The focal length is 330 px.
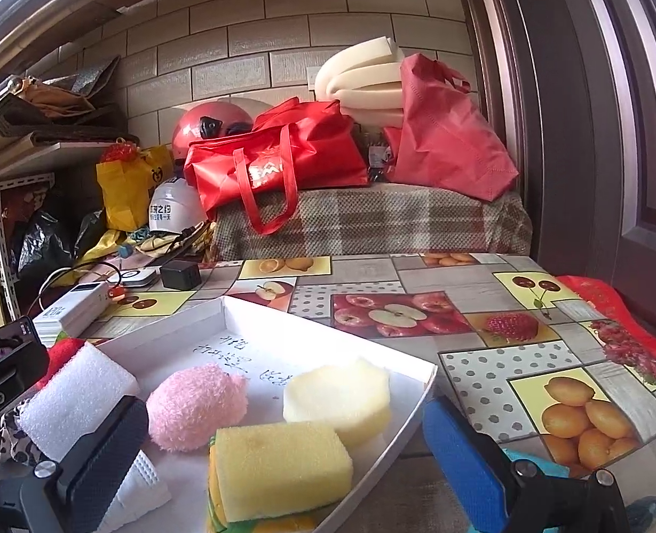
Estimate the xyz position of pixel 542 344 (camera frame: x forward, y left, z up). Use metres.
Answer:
(0.298, -0.237, -0.076)

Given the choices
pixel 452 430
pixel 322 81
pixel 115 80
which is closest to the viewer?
pixel 452 430

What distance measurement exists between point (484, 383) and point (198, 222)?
31.06 inches

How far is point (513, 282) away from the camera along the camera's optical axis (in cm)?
45.7

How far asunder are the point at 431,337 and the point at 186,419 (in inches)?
9.97

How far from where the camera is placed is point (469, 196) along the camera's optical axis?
25.18 inches

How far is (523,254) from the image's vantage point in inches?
26.20

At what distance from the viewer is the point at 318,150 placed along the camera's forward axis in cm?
65.7

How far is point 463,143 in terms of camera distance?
618 millimetres

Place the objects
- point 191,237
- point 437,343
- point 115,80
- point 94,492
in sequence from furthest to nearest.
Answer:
point 115,80
point 191,237
point 437,343
point 94,492

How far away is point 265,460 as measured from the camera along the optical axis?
0.121 meters

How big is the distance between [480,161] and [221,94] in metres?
0.817

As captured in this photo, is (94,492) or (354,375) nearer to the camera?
(94,492)

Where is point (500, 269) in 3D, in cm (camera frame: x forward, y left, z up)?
(50.3, -29.4, 0.3)

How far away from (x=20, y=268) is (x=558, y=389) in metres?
1.265

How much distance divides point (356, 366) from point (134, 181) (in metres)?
0.867

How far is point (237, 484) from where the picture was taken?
0.109m

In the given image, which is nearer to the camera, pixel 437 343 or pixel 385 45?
pixel 437 343

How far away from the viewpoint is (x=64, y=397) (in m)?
0.154

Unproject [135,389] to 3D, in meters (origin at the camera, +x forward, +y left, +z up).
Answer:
(0.188, 0.132, -0.084)

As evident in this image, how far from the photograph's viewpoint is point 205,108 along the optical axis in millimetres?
786

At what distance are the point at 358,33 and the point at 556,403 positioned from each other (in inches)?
43.23
